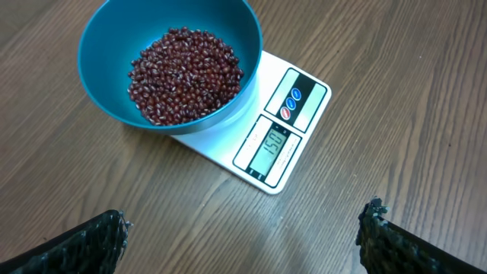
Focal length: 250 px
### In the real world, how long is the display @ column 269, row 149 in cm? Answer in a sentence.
The length of the display @ column 269, row 149 is about 5.0 centimeters.

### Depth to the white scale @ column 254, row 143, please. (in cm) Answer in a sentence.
The distance between the camera and the white scale @ column 254, row 143 comes out to 27.7 centimeters.

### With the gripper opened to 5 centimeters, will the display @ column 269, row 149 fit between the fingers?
yes

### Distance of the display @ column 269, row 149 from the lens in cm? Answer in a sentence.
The camera depth at the display @ column 269, row 149 is 27.7 centimeters.

